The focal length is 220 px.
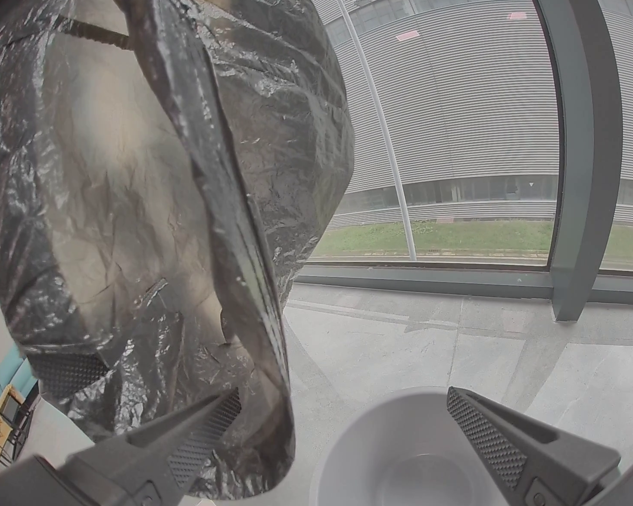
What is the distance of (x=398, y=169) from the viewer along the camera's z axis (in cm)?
56.8

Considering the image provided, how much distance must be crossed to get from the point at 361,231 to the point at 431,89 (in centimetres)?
47.2

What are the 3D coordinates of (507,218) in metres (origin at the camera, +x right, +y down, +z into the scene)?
(0.495, -0.106, 0.460)

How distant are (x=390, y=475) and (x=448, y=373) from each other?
0.25 metres

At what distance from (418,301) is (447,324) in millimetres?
128

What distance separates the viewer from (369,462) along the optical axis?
0.748ft

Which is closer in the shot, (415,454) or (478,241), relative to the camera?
(415,454)

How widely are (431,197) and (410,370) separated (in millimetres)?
458

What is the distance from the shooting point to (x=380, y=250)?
757 millimetres

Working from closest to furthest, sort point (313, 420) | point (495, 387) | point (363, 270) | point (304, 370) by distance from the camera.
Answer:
1. point (495, 387)
2. point (313, 420)
3. point (304, 370)
4. point (363, 270)

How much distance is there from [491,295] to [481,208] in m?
0.25

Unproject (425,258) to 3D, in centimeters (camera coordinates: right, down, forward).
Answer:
(35.5, 1.2, 67.7)

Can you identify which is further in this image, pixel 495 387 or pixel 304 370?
pixel 304 370

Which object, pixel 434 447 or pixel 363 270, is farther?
pixel 363 270

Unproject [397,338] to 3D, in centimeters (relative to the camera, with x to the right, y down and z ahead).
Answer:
(21.7, 23.0, 54.8)

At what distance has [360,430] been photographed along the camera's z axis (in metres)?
0.21

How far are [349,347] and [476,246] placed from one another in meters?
0.47

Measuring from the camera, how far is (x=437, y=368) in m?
0.43

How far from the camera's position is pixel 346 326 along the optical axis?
663 millimetres

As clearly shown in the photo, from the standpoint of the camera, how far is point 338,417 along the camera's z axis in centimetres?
41.9

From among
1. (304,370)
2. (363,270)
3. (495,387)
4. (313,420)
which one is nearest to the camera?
(495,387)

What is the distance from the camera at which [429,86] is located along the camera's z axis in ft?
1.34

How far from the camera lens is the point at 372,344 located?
564 mm
